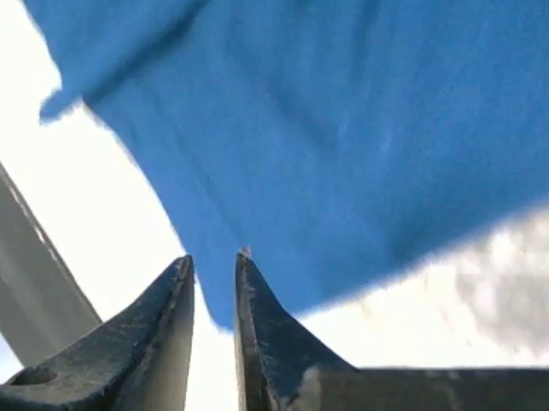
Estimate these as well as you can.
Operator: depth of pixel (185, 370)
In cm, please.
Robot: 12.6 cm
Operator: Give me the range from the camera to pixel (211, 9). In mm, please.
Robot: 186 mm
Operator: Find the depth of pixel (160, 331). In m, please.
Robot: 0.095 m
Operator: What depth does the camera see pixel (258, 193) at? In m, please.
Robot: 0.212 m
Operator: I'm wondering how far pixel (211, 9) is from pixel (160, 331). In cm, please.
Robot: 12.4 cm
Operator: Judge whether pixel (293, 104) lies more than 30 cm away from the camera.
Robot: nope
